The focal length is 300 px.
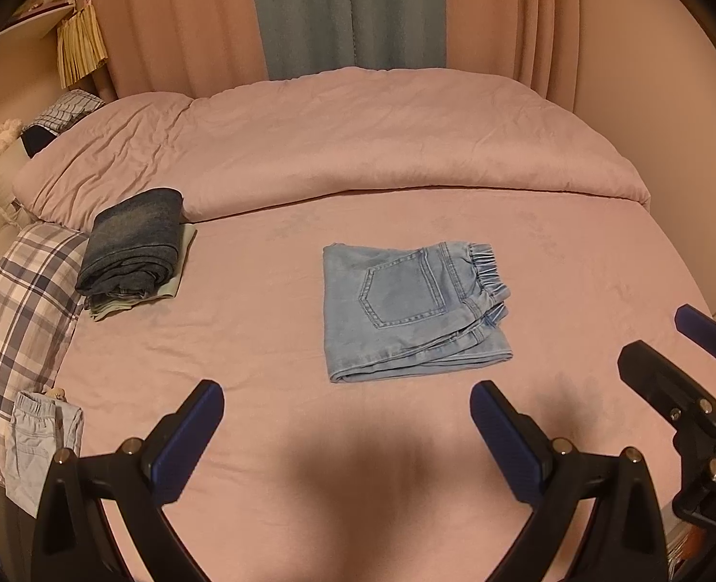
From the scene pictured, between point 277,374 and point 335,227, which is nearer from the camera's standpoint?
point 277,374

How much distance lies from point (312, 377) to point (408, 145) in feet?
1.49

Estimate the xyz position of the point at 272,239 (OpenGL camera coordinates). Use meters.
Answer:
(-0.149, 0.091, -0.500)

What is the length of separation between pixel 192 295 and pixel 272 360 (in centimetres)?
20.0

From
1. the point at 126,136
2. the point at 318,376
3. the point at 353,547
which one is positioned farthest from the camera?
the point at 126,136

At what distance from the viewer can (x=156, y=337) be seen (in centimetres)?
38.4

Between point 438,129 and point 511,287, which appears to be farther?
point 438,129

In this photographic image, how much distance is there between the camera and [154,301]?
1.413ft

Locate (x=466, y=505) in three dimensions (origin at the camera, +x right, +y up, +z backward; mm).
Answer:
(115, -220, -231)

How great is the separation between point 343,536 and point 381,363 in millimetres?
197

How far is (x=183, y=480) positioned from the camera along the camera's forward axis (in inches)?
2.63

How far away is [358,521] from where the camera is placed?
231 millimetres

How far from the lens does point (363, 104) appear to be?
704mm

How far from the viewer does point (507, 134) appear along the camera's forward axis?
55.4 centimetres

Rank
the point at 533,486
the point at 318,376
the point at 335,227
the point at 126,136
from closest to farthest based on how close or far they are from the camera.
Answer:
the point at 533,486 → the point at 318,376 → the point at 335,227 → the point at 126,136

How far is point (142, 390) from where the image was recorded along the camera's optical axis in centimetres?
32.6

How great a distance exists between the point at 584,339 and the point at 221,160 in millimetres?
769

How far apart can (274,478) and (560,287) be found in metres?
0.48

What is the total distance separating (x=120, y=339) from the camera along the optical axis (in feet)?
1.26

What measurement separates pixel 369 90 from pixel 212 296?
30.09 inches

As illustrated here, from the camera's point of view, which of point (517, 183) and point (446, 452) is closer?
point (446, 452)

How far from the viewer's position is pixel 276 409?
31.5 cm

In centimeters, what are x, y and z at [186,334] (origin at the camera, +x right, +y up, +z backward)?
(-25.4, -6.4, -38.6)
